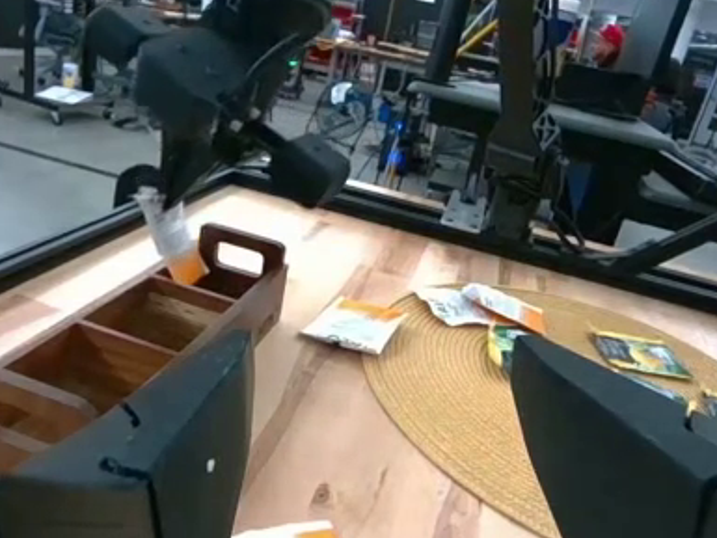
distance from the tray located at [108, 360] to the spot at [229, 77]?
roughly 18.5 cm
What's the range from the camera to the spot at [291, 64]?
36.3 cm or so.
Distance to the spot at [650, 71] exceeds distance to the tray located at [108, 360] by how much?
It's 78.6 cm deeper.
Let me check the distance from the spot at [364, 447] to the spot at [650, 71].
Just about 105.0 cm.
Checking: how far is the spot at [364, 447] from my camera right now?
The camera is 40.9 cm from the spot at [364, 447].
